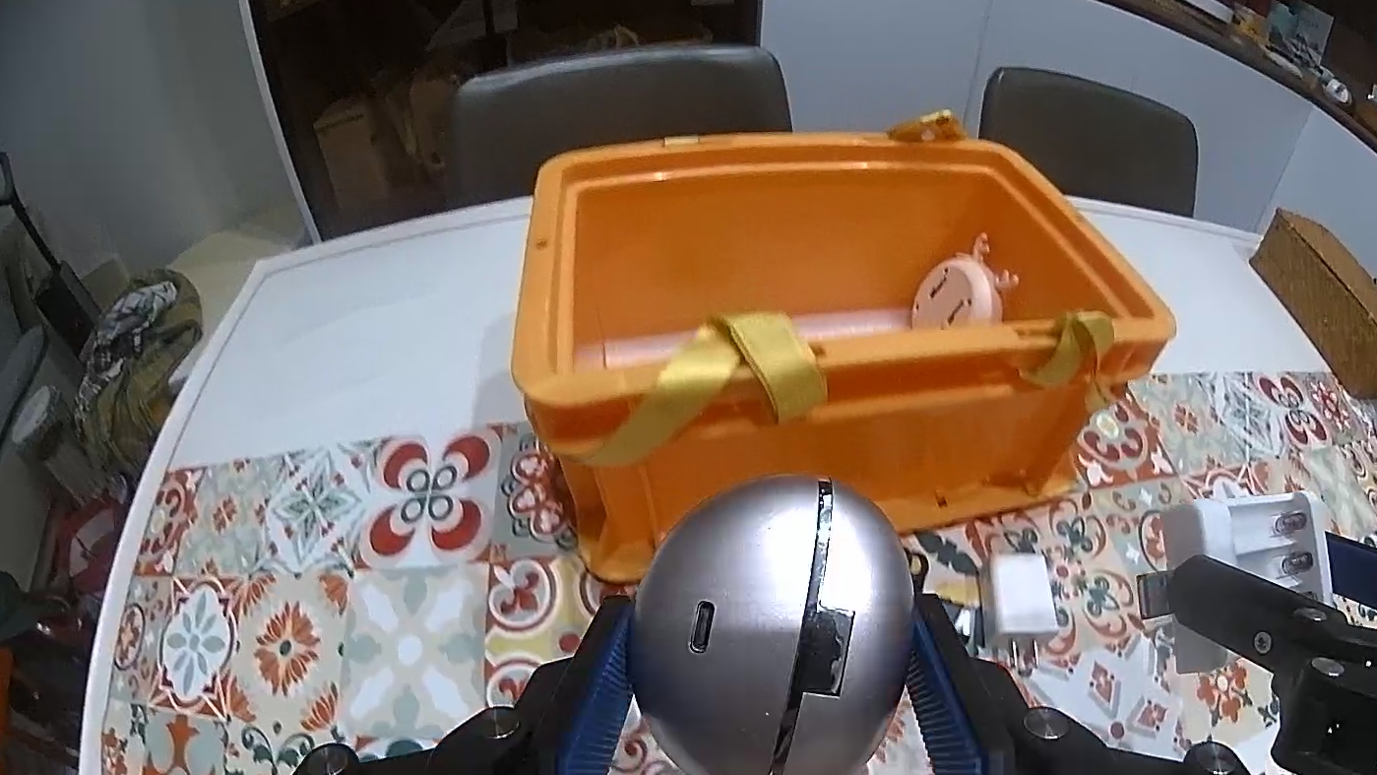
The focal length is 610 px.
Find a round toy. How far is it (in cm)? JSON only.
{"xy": [774, 611], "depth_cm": 9.7}
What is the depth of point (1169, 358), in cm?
45.5
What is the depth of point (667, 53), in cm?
53.6
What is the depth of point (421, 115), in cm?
86.8
